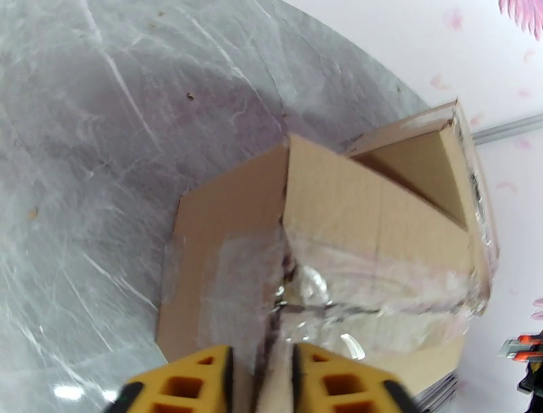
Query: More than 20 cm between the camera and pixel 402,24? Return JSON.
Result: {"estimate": true}
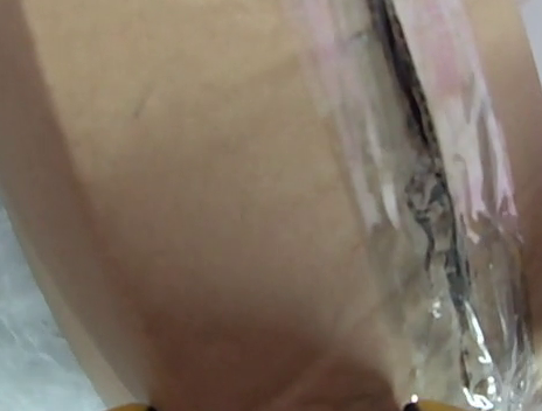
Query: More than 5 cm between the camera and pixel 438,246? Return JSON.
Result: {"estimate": true}
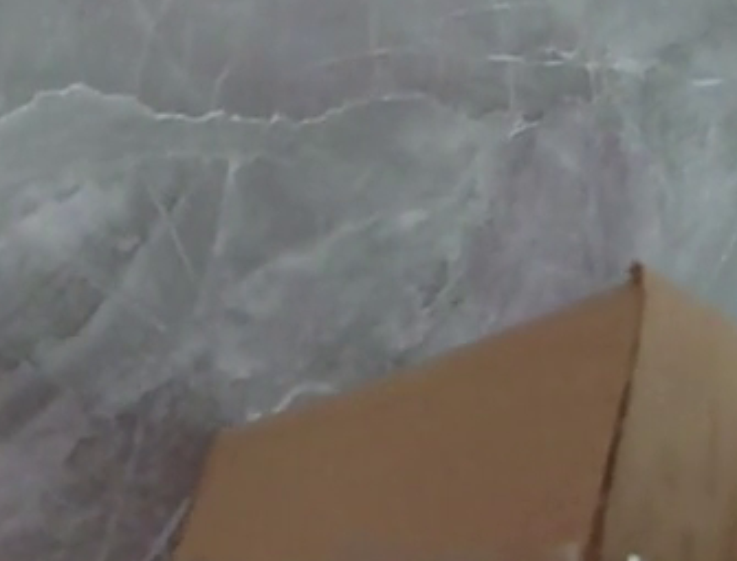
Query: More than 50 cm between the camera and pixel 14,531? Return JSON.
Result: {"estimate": false}
